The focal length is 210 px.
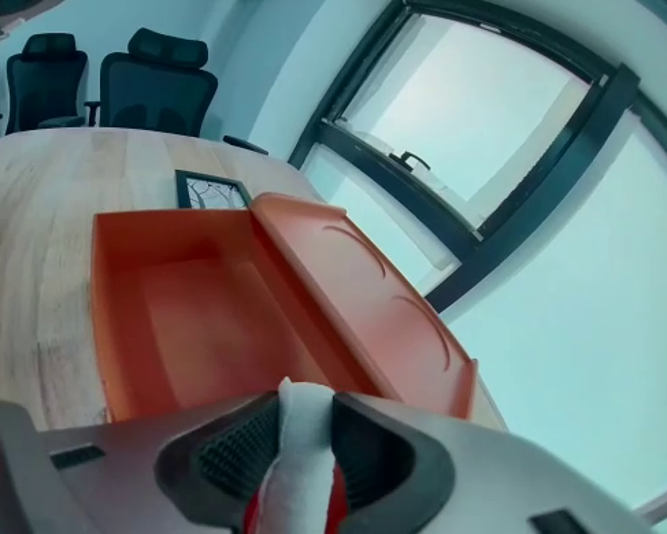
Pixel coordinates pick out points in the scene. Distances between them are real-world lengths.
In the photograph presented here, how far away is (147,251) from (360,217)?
85.4 cm

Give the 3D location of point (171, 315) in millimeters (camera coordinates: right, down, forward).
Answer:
(-116, 33, 120)

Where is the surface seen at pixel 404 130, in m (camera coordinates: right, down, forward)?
(0.290, -0.546, 0.758)

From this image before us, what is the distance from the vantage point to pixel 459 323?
68.4 cm

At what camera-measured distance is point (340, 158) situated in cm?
92.5

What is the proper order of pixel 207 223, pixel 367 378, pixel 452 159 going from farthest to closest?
pixel 452 159, pixel 207 223, pixel 367 378

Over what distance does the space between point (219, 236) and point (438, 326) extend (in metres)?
0.24

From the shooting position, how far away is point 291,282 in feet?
0.52

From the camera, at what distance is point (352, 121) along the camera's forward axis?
0.88m

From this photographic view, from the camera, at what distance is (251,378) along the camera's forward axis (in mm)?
126

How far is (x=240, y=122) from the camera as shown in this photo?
2.652 feet

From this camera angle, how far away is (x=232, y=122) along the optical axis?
0.85 meters

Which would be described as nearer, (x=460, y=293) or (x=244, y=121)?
(x=460, y=293)

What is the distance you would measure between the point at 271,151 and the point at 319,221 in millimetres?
873

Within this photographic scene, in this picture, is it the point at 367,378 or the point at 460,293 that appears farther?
the point at 460,293

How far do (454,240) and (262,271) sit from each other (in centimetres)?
66.3

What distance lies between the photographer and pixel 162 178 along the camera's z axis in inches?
9.21
